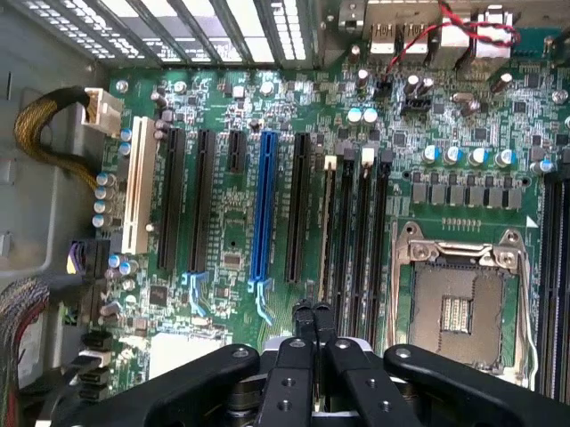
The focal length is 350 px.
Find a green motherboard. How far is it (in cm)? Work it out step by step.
Location: (436, 271)
Opposite edges: (149, 215), (542, 207)
Span in pixels = sqrt((542 - 149)**2 + (215 - 207)**2) = 393 px
True span ~ 23.7 cm
Depth = focal length * true span / span in pixels = 350 * 23.7 / 393 = 21.1 cm
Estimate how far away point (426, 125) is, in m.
0.208
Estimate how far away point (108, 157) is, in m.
0.234
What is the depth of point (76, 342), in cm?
22.6
